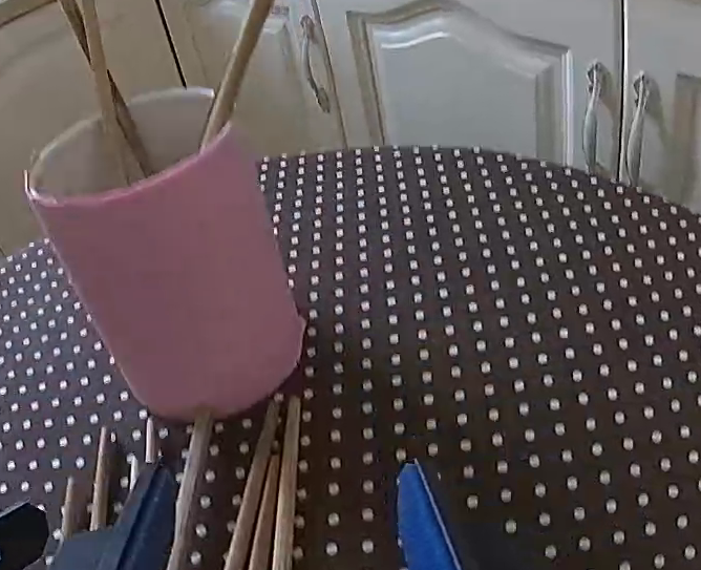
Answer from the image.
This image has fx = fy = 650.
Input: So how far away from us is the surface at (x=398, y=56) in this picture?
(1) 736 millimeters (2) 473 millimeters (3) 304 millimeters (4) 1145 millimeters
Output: (1)
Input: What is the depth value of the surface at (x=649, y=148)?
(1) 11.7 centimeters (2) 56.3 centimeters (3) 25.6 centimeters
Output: (2)
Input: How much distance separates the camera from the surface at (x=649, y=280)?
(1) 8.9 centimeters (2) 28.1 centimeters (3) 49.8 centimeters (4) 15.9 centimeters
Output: (2)
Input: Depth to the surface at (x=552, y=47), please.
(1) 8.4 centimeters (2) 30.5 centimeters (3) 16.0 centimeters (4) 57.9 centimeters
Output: (4)
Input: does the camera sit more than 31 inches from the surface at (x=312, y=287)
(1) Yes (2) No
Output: (2)
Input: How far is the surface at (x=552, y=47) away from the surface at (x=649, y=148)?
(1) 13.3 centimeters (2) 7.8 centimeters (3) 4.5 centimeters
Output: (1)
